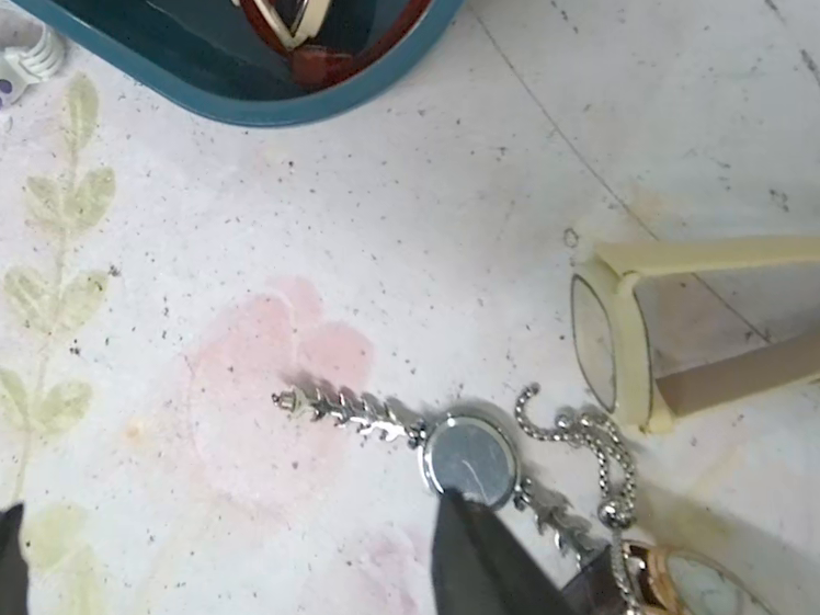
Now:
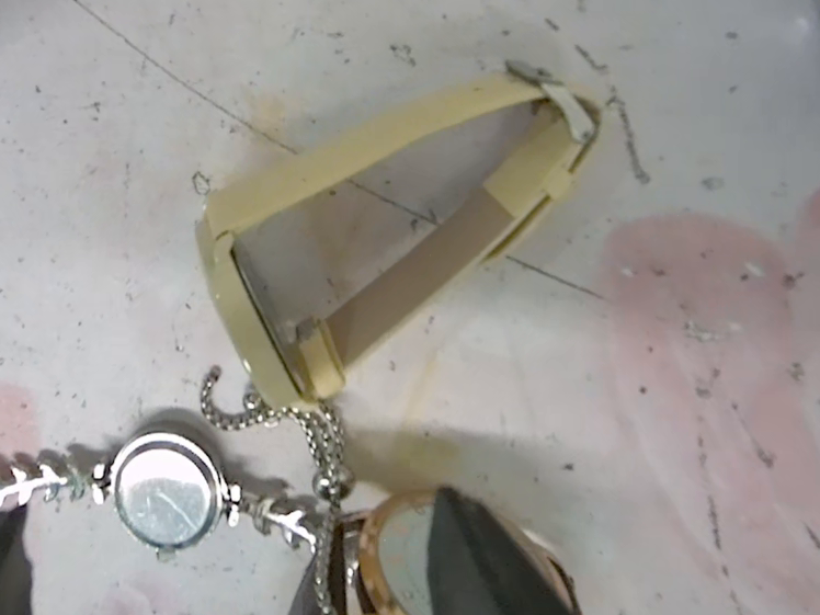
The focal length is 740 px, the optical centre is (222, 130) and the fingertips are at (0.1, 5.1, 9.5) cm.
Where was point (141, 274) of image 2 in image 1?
[496, 289]
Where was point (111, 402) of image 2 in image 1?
[436, 378]
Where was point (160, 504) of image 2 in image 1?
[463, 471]
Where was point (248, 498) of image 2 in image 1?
[532, 499]
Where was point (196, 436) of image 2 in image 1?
[504, 432]
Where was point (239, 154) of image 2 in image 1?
[611, 226]
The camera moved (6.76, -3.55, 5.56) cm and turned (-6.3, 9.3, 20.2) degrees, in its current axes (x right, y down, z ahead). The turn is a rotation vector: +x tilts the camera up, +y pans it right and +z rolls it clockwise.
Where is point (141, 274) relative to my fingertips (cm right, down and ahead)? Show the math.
Same point in image 1: (496, 289)
Lens distortion: small
Without the rotation = (496, 289) rotated by (6.3, -9.3, -20.2) degrees = (388, 124)
Parallax in x = 388 - 141 = 247 px
Pixels from centre = 388 - 222 = 166 px
Depth = (focal length * move right - pixels from centre * move ahead) / parallax = (740 * 6.76 - 166 * 5.56) / 247 = (5002.4 - 922.96) / 247 = 4079.44 / 247 = 16.5 cm
Right of the camera ~ -1.8 cm
Down from the camera ~ 3.0 cm
From the fingertips = (right, down, depth) - fingertips = (-1.8, 3.0, 16.5) - (0.1, 5.1, 9.5) = (-1.9, -2.1, 7.0) cm
Is that point where the fingertips would close? no
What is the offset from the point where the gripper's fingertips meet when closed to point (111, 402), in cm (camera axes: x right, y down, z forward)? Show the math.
Same point in image 1: (436, 378)
Lens distortion: small
Without the rotation = (436, 378) rotated by (6.3, -9.3, -20.2) degrees = (363, 222)
Parallax in x = 363 - 111 = 252 px
Pixels from centre = 363 - 222 = 141 px
Depth = (focal length * move right - pixels from centre * move ahead) / parallax = (740 * 6.76 - 141 * 5.56) / 252 = (5002.4 - 783.96) / 252 = 4218.44 / 252 = 16.7 cm
Right of the camera ~ -2.5 cm
Down from the camera ~ 5.8 cm
From the fingertips = (right, down, depth) - fingertips = (-2.5, 5.8, 16.7) - (0.1, 5.1, 9.5) = (-2.6, 0.7, 7.2) cm
Is that point where the fingertips would close? no
